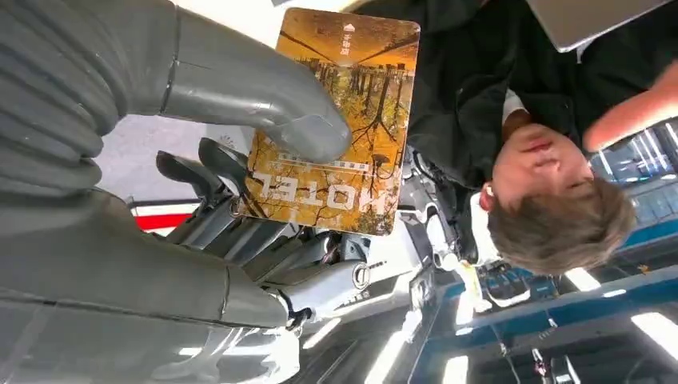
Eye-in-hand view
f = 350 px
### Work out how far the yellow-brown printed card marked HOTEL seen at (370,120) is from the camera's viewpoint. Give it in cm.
I'd estimate 12.1 cm.

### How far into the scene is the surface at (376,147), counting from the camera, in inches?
Close to 4.7 in.

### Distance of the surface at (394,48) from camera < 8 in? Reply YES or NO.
YES.

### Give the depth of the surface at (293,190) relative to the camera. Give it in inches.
4.7 in from the camera.

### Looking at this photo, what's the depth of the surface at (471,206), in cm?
The camera is 182.2 cm from the surface at (471,206).

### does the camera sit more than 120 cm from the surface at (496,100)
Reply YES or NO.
NO.

